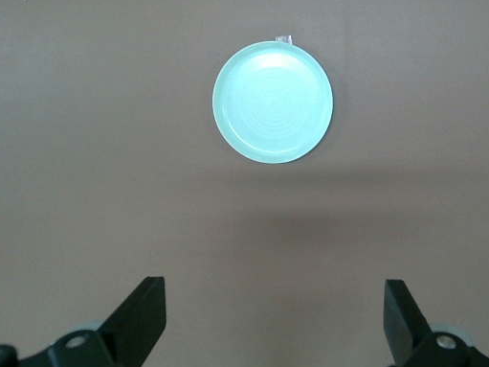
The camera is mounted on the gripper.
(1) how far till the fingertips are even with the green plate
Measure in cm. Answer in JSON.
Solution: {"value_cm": 43}
